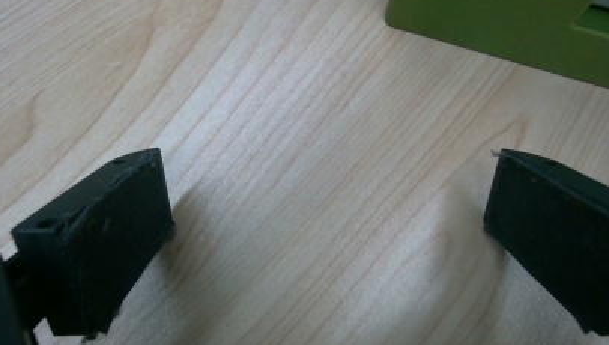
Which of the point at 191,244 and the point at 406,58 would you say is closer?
the point at 191,244

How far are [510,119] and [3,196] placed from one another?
163 mm

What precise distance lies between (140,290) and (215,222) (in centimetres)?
2.7

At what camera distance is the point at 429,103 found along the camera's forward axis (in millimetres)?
111

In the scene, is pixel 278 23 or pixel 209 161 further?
pixel 278 23

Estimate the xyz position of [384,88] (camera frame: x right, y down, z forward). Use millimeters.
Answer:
(28, -29, 113)

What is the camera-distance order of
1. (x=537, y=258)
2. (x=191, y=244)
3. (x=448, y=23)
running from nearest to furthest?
(x=537, y=258), (x=191, y=244), (x=448, y=23)

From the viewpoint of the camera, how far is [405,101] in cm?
11.2

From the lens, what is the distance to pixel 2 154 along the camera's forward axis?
10.4cm

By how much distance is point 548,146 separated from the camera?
0.347ft

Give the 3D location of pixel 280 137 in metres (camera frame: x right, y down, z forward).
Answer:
(-0.008, -0.011, 0.106)

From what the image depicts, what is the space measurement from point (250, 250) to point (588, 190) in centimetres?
7.9

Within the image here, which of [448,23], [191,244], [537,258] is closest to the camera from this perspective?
[537,258]

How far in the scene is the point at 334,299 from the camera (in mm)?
89

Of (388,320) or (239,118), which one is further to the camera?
(239,118)

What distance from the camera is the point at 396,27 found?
0.404ft

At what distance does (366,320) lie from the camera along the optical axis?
87 mm

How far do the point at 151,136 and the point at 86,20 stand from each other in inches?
2.37

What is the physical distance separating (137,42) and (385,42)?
0.302ft

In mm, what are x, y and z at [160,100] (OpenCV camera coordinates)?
(-49, -25, 111)

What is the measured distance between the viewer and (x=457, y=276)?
0.09 meters

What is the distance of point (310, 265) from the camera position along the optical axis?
9.2 centimetres

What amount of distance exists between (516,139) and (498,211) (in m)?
0.04
